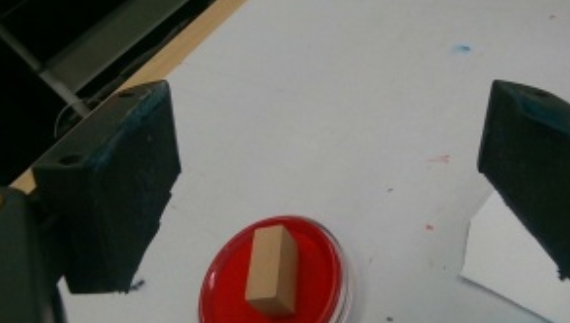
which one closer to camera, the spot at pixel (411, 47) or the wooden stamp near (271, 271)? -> the wooden stamp near (271, 271)
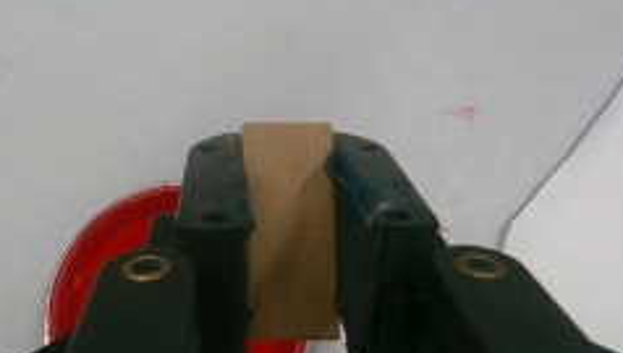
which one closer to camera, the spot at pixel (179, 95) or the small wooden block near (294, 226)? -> the small wooden block near (294, 226)
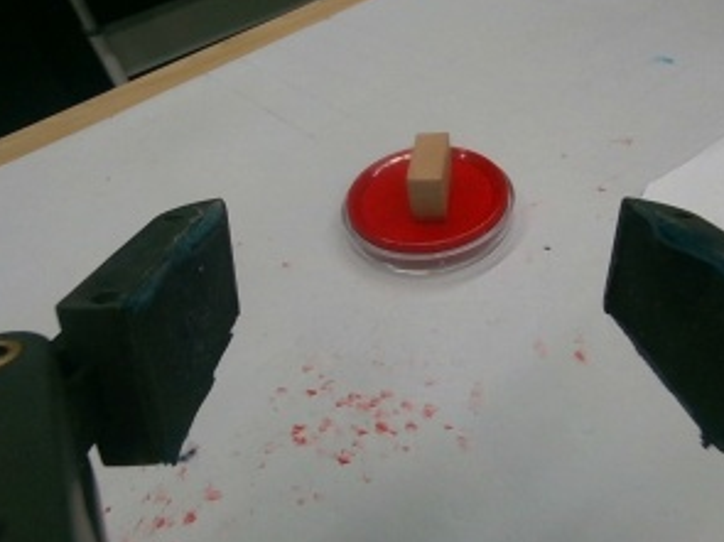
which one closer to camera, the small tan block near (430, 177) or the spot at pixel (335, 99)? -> the small tan block near (430, 177)
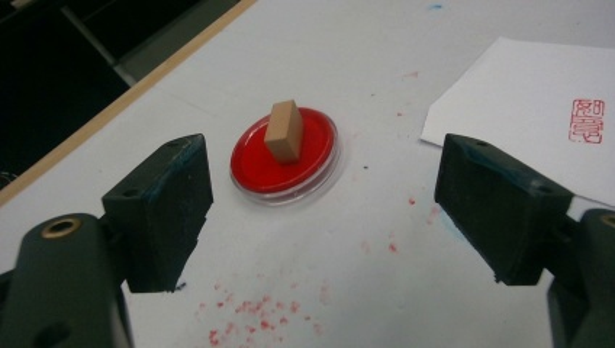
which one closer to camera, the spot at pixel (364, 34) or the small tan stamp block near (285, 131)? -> the small tan stamp block near (285, 131)
